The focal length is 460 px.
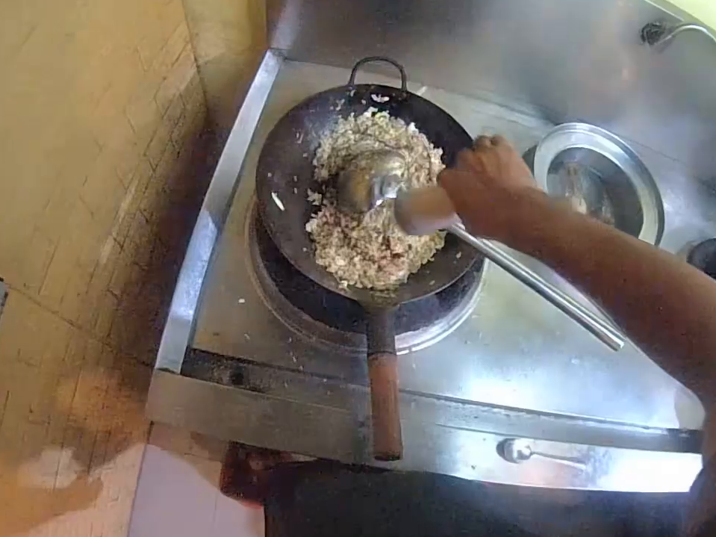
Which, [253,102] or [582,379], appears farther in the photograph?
[253,102]

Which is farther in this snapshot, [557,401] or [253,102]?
[253,102]

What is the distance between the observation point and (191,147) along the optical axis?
1.139 metres

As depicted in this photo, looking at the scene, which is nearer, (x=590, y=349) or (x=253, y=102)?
(x=590, y=349)

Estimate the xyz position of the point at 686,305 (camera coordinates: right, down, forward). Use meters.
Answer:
(0.233, 0.020, 0.265)

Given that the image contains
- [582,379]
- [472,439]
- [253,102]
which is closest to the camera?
[472,439]

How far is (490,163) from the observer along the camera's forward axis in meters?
0.411

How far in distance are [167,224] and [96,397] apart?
0.478m

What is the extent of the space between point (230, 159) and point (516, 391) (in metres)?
0.611

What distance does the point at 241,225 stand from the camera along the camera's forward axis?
740 millimetres

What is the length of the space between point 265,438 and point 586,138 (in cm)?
76.5

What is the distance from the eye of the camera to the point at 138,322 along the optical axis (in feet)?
3.340

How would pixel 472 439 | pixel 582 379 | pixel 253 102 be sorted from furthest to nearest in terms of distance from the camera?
pixel 253 102 → pixel 582 379 → pixel 472 439

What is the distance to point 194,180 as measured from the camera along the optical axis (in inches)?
46.72

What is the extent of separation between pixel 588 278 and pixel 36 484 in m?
0.891

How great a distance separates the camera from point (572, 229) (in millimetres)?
342

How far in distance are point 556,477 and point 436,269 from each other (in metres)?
0.373

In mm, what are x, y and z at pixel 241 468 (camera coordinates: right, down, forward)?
(-262, 441, 933)

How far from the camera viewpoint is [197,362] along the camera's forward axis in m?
0.669

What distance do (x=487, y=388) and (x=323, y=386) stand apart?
0.256m

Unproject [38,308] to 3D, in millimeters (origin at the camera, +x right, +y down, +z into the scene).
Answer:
(-520, 51, 616)

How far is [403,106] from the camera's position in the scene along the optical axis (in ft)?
2.381

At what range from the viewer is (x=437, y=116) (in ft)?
2.378
